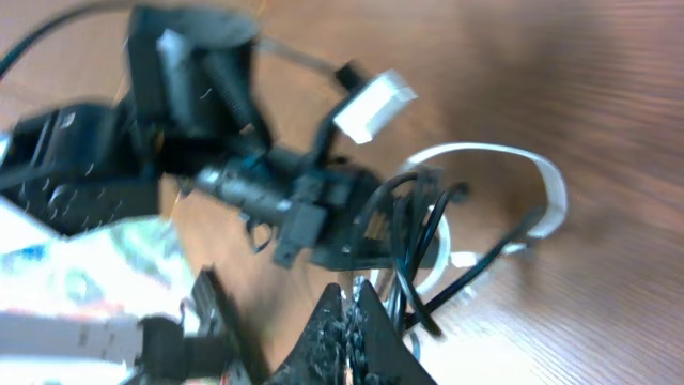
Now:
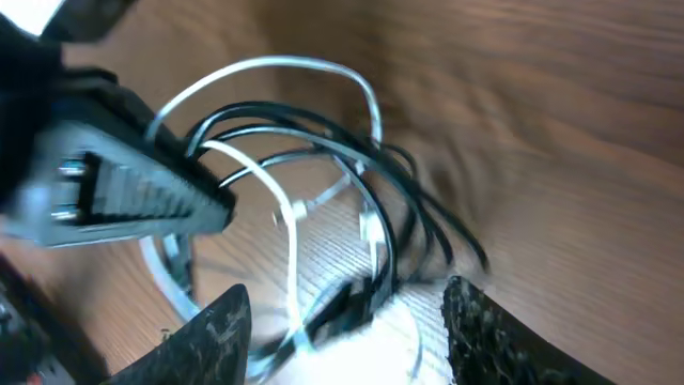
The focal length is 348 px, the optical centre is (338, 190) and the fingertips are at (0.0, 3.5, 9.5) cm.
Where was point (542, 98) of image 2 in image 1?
out of view
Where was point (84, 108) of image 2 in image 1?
[354, 191]
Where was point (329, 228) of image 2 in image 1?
[490, 305]
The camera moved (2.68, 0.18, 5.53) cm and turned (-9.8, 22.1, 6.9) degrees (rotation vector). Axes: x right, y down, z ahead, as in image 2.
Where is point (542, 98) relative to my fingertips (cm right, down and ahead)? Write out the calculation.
Same point in image 1: out of view, so can't triangulate
Estimated depth ≈ 22.2 cm
Right of the camera = (x - centre x) · depth / focal length = (542 - 338) · 22.2 / 348 = 13.0 cm
Down from the camera = (y - centre y) · depth / focal length = (98 - 190) · 22.2 / 348 = -5.9 cm
From the fingertips = (right, down, depth) - fingertips = (13.0, -5.9, 22.2) - (0.0, 3.5, 9.5) = (13.0, -9.4, 12.7) cm
Between the fingers? no
